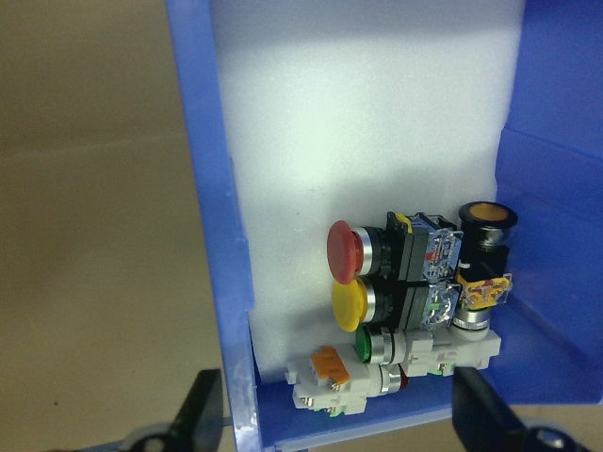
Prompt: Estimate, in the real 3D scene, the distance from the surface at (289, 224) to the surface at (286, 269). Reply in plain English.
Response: Approximately 1.3 in.

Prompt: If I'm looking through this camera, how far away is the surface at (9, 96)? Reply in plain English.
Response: Roughly 8.4 in.

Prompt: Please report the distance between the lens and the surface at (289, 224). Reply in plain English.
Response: Approximately 10.9 in.

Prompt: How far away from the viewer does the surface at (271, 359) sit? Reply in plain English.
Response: Maybe 12.2 in.

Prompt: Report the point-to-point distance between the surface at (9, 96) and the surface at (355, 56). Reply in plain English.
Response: Approximately 7.0 in.

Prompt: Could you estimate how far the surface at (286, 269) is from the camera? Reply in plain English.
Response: It's roughly 11.3 in from the lens.

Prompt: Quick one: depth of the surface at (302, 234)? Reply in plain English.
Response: Looks like 11.0 in.

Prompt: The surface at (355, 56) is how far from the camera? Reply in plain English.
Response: The camera is 9.6 in from the surface at (355, 56).

